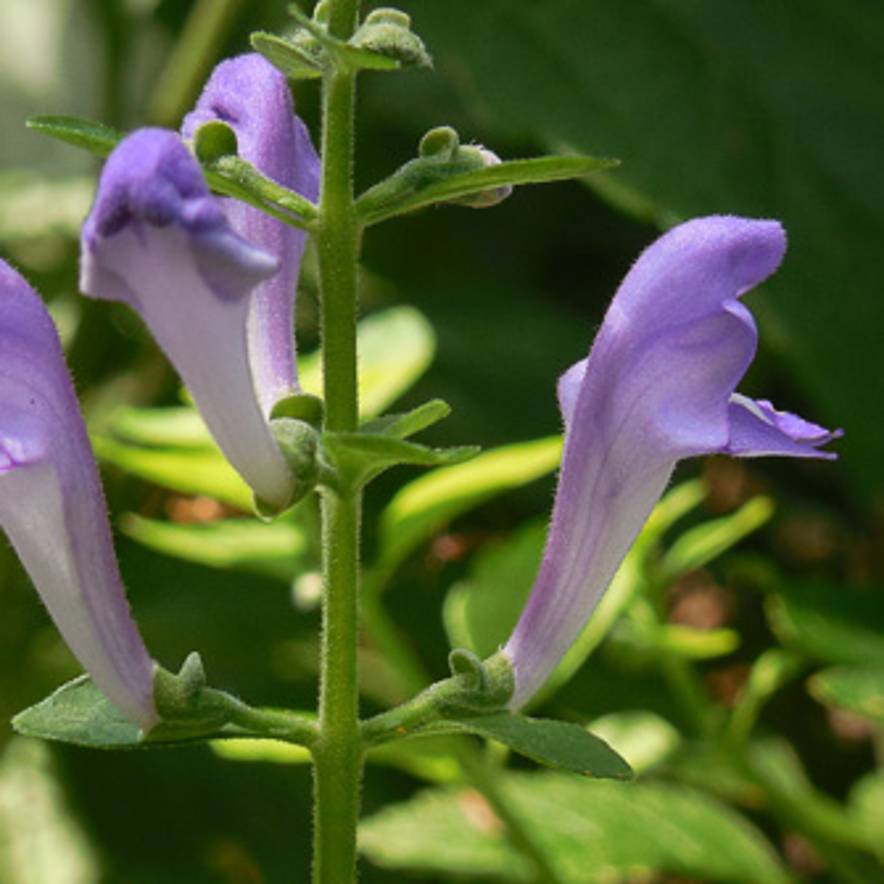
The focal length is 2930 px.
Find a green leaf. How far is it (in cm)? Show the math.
Location: (576, 837)
Opposite edges: (365, 827), (766, 843)
Span in the image = √((766 - 365)² + (843 - 827)²) = 401 px
True span ≈ 2.3 cm
Depth = focal length × true span / span in the image = 2930 × 2.3 / 401 = 16.8 cm
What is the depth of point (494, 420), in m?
0.206
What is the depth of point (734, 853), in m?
0.174
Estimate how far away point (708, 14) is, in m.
0.192
